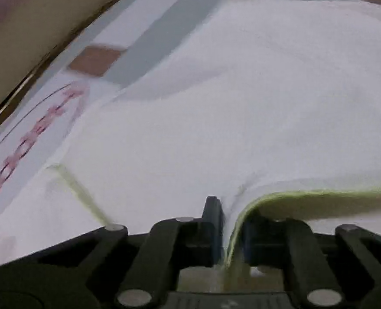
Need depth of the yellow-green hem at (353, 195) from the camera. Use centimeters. Close to 15.4 centimeters.
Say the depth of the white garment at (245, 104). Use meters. The camera is 0.224 meters from the white garment at (245, 104).
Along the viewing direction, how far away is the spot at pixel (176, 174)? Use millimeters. About 200 millimeters from the camera.
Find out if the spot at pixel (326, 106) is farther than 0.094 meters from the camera Yes
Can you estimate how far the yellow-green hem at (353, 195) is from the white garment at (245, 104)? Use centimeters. My estimate is 10.2 centimeters.
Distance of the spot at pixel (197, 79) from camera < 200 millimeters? No
